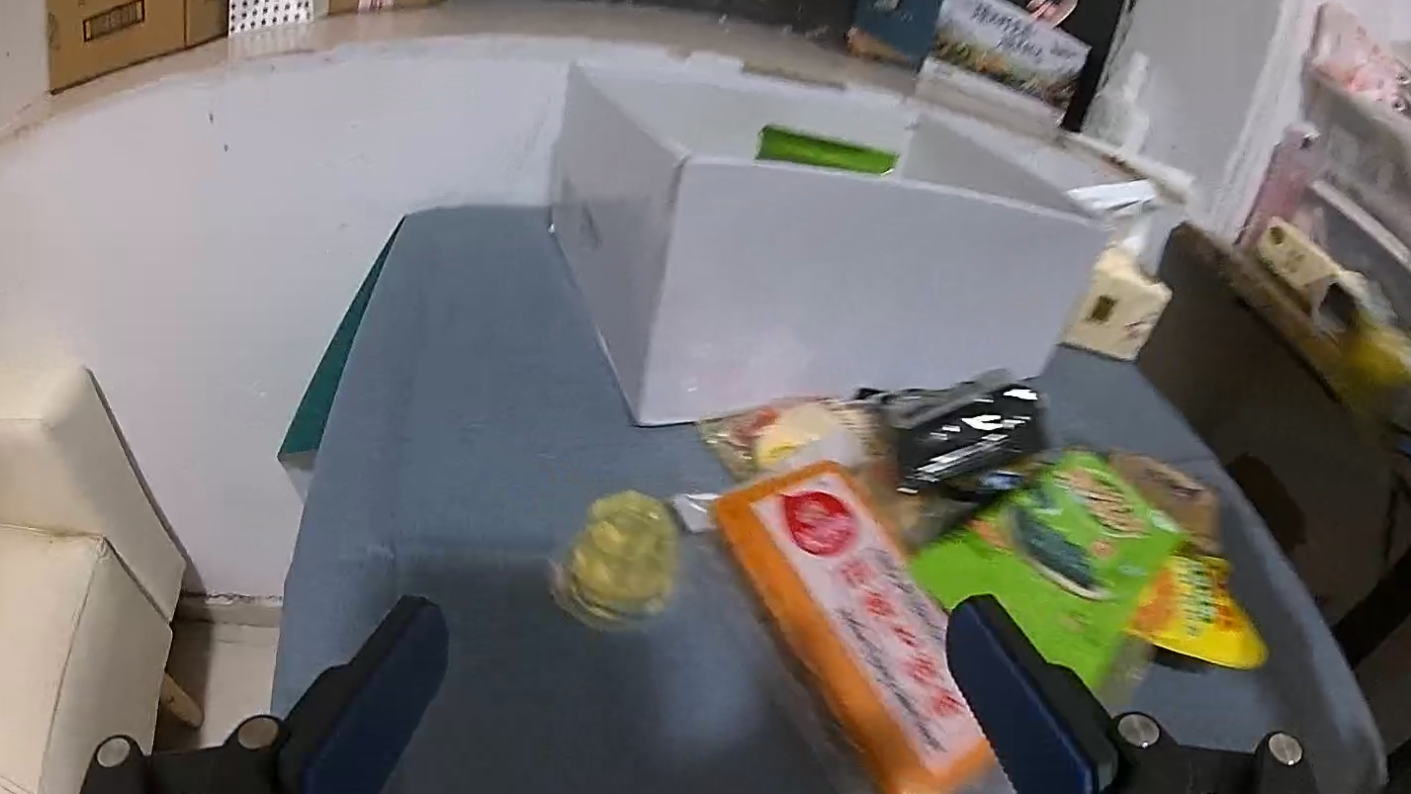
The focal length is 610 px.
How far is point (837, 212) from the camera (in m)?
0.220
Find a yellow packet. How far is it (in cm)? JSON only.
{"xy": [1197, 609], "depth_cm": 20.6}
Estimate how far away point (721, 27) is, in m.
0.625
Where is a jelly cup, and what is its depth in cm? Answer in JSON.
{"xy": [618, 555], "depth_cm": 18.5}
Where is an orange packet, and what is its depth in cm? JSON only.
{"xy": [860, 630], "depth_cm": 18.3}
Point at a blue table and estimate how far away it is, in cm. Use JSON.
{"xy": [536, 779], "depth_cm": 14.7}
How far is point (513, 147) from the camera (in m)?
0.390
